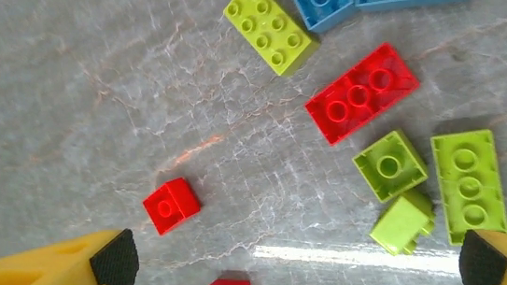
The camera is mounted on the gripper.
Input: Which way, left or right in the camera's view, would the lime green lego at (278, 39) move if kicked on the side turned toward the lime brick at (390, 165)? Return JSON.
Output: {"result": "left"}
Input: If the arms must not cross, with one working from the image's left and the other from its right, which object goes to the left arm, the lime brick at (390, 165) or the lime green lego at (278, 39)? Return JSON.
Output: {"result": "the lime green lego"}
